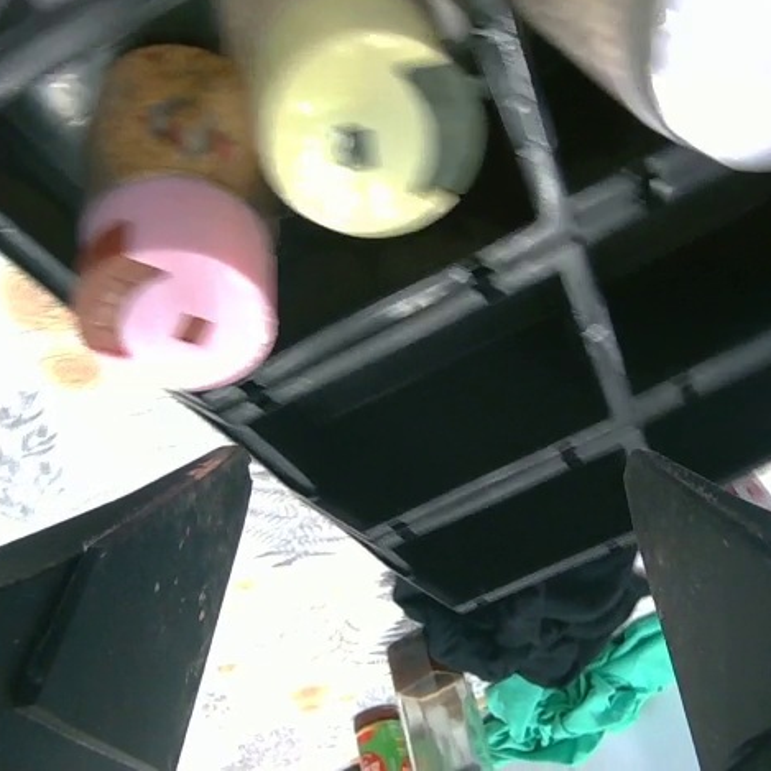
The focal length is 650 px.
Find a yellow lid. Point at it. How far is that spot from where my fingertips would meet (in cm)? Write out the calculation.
Where the fingertips would meet: at (436, 460), depth ≈ 14.9 cm
Yellow lid: at (373, 129), depth ≈ 13.4 cm
Forward = object depth - fingertip depth = 13.4 - 14.9 = -1.5 cm
Right of the fingertips ≈ -1.3 cm
Down from the fingertips ≈ -7.1 cm
Total distance = √(forward² + right² + down²) = √((-1.5)² + (-1.3)² + (-7.1)²) = 7.4 cm
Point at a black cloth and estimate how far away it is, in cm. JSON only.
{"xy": [548, 630], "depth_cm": 50.2}
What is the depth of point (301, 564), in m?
0.462
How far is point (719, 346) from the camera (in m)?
0.290
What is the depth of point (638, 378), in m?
0.296
